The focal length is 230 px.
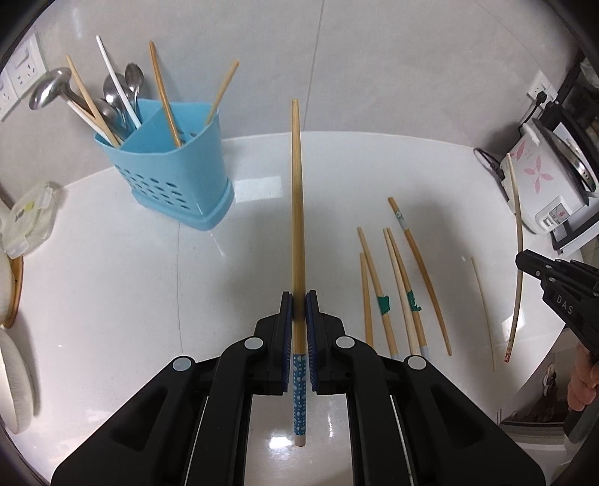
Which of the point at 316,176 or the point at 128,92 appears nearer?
the point at 128,92

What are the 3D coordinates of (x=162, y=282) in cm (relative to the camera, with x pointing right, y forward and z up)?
(-16.1, 24.0, -4.3)

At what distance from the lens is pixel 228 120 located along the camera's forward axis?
1.006ft

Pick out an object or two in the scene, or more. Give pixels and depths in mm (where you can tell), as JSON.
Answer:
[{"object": "plastic lidded box", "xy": [26, 221]}, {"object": "blue utensil holder", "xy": [175, 169], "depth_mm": 173}]

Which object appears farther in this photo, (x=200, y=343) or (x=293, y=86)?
(x=293, y=86)

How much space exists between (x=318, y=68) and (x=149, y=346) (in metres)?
0.414

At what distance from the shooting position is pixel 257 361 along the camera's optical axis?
7.2 centimetres

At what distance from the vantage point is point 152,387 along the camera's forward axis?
0.051 m

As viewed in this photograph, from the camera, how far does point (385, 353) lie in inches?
9.02

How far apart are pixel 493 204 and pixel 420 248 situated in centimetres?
27.9

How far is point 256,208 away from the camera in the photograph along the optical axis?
0.292m

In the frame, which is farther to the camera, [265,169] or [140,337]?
[265,169]

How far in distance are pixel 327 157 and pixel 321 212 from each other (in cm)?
10.5

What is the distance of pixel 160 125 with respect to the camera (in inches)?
7.74

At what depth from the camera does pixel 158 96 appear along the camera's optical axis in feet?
0.743

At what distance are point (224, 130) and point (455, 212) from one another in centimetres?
41.0

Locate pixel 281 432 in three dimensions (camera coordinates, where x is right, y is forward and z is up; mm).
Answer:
(-16, 185, -197)

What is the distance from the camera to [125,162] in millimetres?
181
